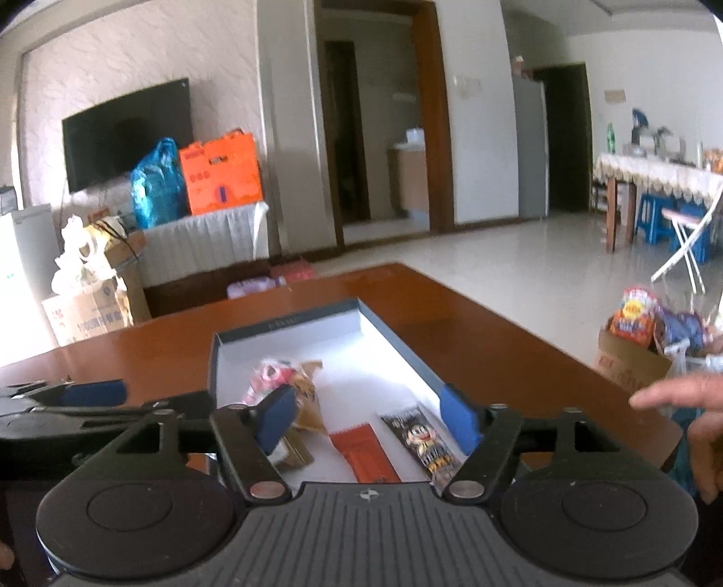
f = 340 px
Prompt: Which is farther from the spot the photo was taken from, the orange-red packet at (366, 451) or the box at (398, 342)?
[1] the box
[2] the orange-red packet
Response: 1

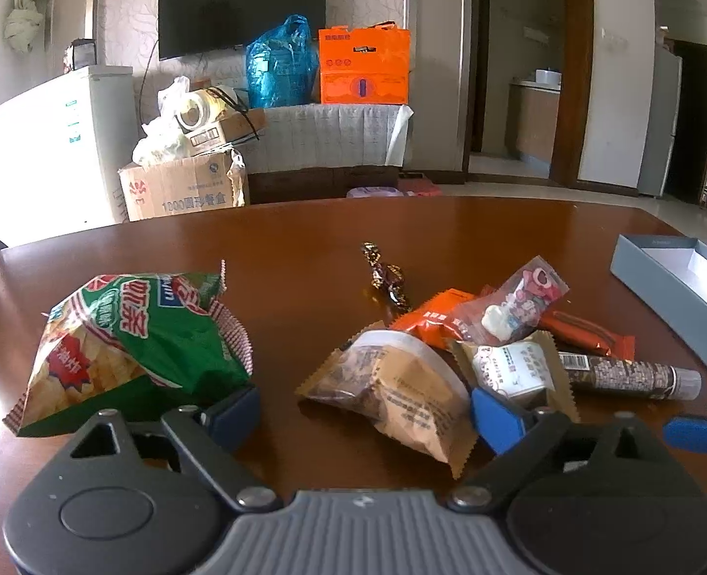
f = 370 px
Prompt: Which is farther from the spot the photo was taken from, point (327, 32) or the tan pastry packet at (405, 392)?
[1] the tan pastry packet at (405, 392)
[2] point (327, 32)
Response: 2

